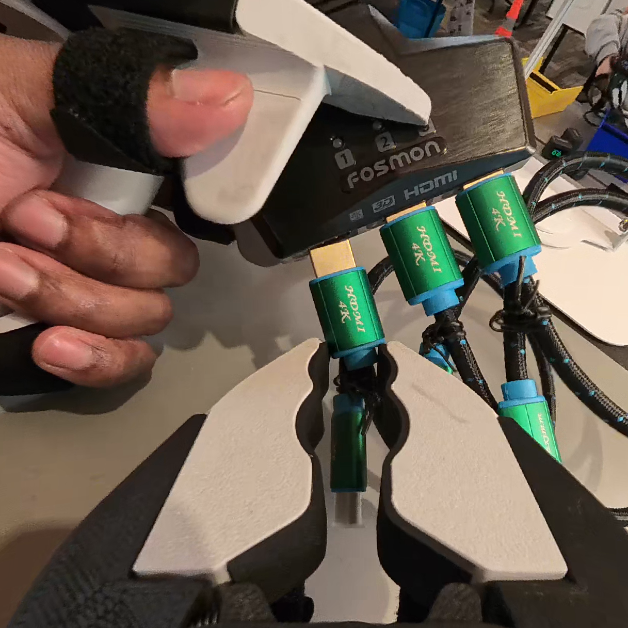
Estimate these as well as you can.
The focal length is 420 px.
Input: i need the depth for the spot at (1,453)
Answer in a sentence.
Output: That's 155mm.
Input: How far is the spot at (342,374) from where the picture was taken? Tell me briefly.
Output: Roughly 134mm from the viewpoint.
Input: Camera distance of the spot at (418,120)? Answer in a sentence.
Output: The spot at (418,120) sits about 127mm away.
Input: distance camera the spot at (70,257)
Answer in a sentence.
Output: The spot at (70,257) sits about 136mm away.
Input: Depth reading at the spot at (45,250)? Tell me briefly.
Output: Maybe 136mm.
